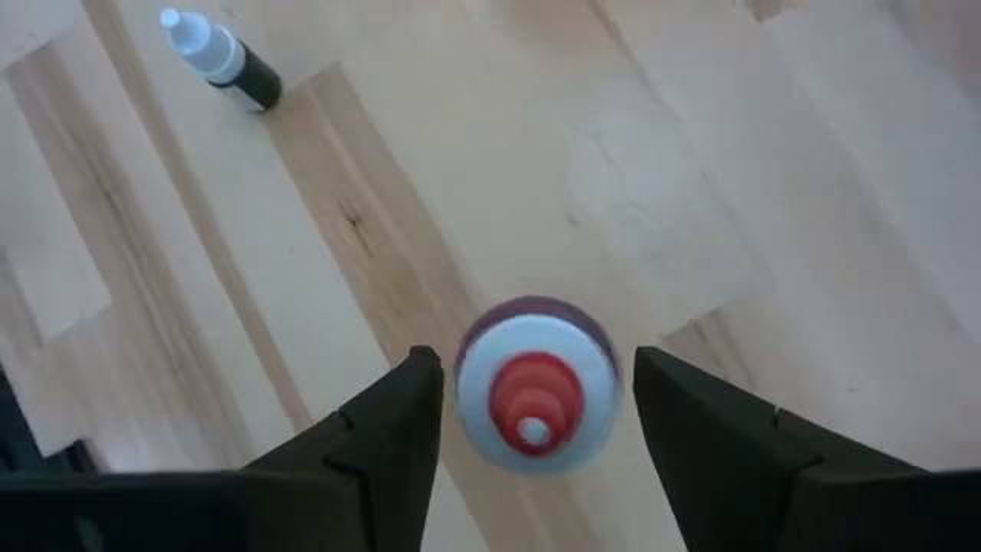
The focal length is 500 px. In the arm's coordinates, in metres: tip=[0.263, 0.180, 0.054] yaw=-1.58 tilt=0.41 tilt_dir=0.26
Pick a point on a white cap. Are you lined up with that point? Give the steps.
White cap: at (534, 390)
Going straight down, the gripper lands at: (540, 364)
Offset right in the image ≈ -0.001 m
Offset up in the image ≈ 0.000 m
Image right, in the arm's axes = (cos(yaw), sin(yaw)) = (cos(-1.58), sin(-1.58)) = (-0.009, -1.000)
Image up, in the arm's axes = (-sin(yaw), cos(yaw)) = (1.000, -0.009)
Move = offset right · image right + offset up · image up = -0.001 · (-0.009, -1.000) + 0.000 · (1.000, -0.009) = (0.000, 0.001) m
Goal = tip + move = (0.263, 0.180) + (0.000, 0.001) = (0.263, 0.181) m
Distance to move = √(0.000² + 0.001²) = 0.001 m
Lined up (within 0.02 m)? 0.001 < 0.02, so yes
